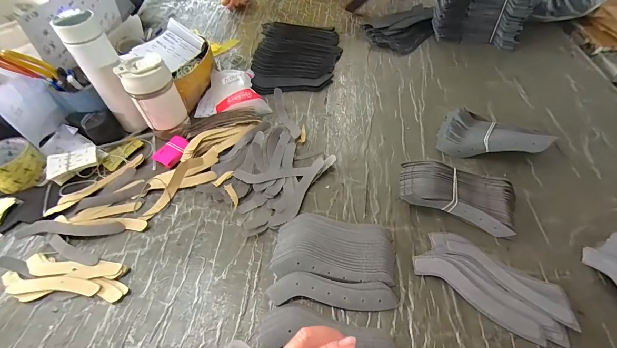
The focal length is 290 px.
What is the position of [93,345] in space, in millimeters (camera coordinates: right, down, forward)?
(-278, 221, 381)

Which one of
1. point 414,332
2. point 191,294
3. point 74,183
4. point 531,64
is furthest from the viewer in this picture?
point 531,64

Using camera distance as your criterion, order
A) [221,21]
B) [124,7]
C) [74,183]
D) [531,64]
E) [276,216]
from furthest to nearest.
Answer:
[221,21] → [124,7] → [531,64] → [74,183] → [276,216]

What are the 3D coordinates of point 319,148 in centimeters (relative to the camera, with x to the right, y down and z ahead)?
(2.3, -5.1, 58.5)

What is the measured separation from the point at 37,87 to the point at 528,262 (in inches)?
34.74

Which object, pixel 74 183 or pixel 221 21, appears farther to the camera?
pixel 221 21

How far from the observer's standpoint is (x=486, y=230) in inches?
17.51

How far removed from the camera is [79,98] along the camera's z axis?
1.838ft

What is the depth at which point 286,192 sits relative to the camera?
1.674 ft

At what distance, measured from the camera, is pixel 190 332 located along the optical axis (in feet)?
1.263

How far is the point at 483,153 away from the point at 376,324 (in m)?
0.359

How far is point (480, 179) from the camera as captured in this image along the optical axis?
0.486 meters

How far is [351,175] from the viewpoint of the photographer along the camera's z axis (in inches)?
21.24

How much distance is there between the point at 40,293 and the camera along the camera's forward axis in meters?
0.420

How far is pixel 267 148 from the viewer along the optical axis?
56.2 centimetres

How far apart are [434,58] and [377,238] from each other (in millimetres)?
552

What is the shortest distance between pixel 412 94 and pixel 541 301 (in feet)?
1.506

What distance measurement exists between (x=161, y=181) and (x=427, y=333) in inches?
18.85

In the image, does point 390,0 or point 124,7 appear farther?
point 390,0

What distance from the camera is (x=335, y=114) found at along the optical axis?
25.49 inches

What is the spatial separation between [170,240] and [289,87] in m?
0.425

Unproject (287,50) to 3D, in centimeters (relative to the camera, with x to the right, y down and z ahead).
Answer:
(-5.3, -31.0, 74.3)

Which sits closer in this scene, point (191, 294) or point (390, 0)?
point (191, 294)
